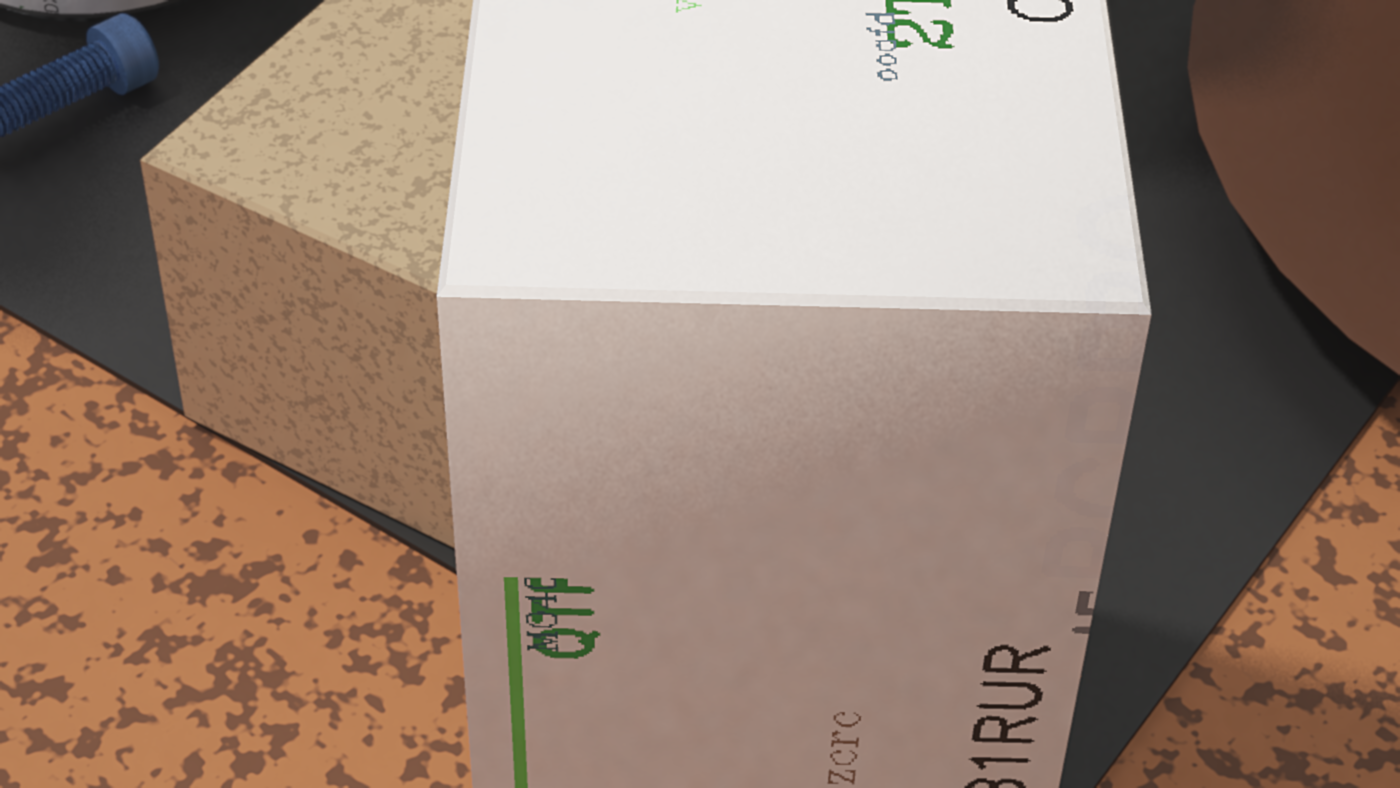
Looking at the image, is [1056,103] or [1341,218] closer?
[1056,103]

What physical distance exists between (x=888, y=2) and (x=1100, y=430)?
0.052 metres

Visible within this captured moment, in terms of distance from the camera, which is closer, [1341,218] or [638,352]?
[638,352]

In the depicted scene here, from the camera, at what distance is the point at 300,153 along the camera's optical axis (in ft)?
1.210

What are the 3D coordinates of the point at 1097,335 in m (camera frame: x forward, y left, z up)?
(0.250, -0.037, 0.005)

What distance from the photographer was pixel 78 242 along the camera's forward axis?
43.3 centimetres

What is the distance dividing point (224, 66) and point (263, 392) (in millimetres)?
97

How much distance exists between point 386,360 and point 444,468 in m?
0.019

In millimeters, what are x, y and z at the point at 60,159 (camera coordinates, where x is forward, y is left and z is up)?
(447, 107, 39)

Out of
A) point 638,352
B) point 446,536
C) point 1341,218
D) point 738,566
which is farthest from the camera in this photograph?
point 1341,218

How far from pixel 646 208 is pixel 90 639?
15.6 cm

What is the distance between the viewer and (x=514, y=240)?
0.252m

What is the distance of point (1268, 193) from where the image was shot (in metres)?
0.424

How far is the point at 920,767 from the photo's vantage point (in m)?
0.299

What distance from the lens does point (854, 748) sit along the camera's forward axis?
11.67 inches

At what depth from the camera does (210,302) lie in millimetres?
382

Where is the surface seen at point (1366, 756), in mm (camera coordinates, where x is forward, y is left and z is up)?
(368, -92, -50)

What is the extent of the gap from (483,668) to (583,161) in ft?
0.198

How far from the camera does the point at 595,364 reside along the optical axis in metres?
0.253

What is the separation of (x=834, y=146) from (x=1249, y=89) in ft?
0.653

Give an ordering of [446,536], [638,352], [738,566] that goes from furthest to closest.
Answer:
[446,536] → [738,566] → [638,352]

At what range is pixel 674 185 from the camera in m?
0.258
